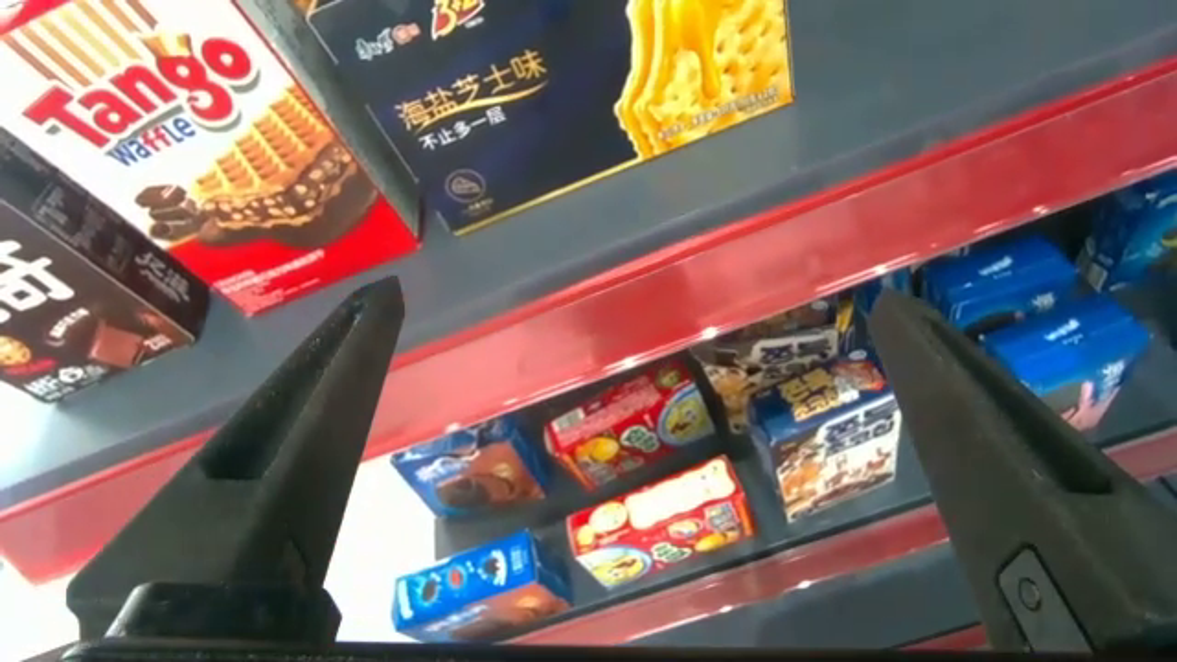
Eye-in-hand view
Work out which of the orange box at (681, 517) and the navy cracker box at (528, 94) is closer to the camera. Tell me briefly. the navy cracker box
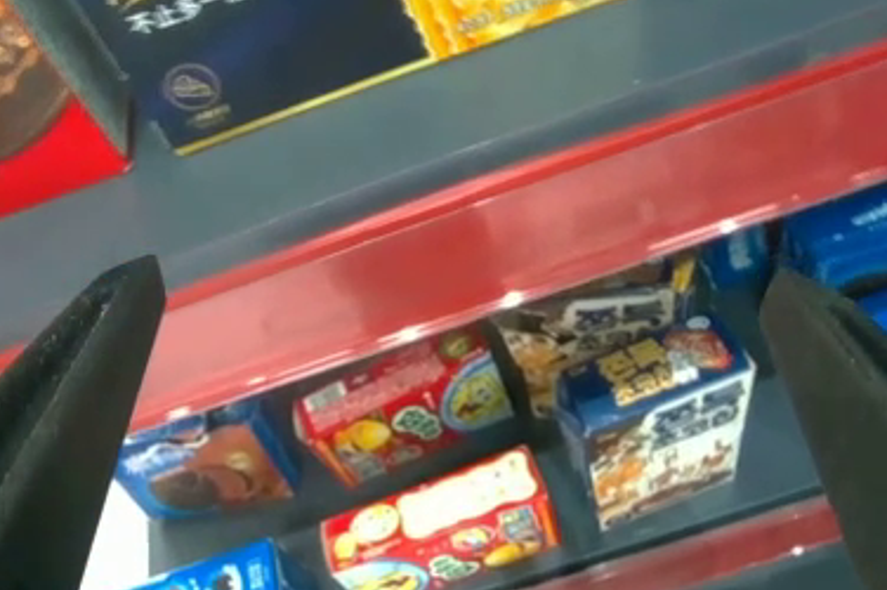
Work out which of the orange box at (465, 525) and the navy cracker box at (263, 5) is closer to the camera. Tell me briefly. the navy cracker box
